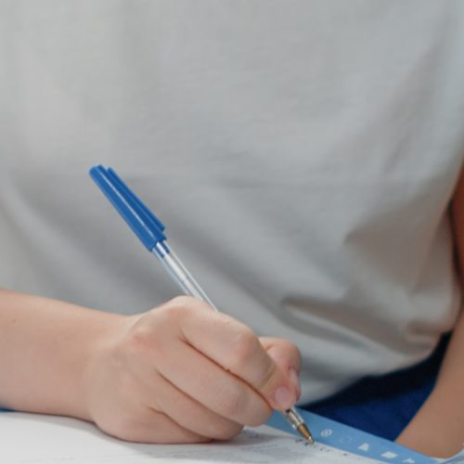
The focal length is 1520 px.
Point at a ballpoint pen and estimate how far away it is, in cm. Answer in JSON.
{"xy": [164, 253], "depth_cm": 65.6}
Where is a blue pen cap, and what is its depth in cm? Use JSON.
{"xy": [129, 206], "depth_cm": 65.5}
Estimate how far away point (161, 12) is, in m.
0.723
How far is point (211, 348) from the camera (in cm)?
60.6
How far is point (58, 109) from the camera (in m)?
0.732
